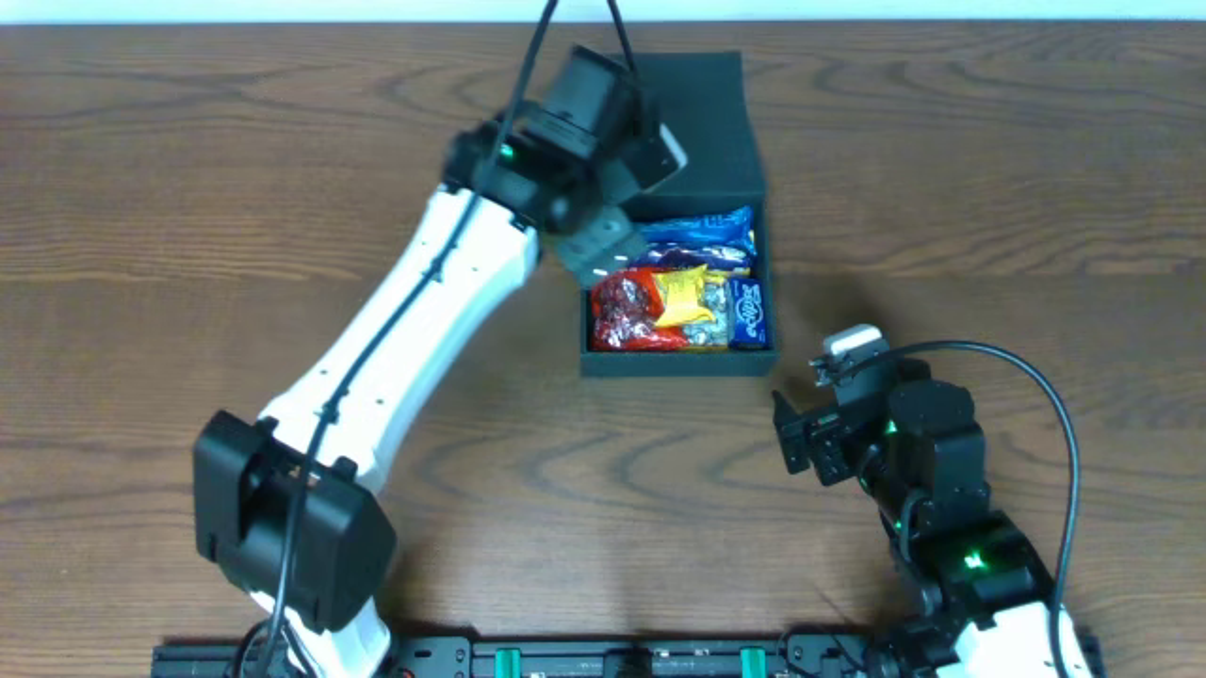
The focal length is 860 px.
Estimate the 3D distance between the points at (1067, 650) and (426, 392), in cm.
42.3
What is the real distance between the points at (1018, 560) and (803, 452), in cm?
20.8
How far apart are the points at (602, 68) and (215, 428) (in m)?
0.320
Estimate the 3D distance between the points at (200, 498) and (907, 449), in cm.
45.2
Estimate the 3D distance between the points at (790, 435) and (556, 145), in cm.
32.7
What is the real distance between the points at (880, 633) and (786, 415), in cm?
19.9
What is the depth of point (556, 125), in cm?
56.8
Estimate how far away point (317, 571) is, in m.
0.442
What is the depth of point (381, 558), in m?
0.495
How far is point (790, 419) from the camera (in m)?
0.729
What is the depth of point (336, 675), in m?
0.630
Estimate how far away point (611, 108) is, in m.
0.581
